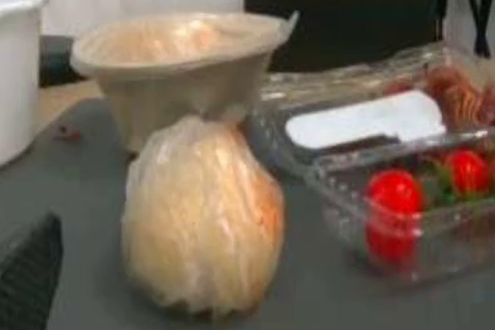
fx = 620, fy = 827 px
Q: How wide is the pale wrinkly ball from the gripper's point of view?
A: Maybe 7.3 cm.
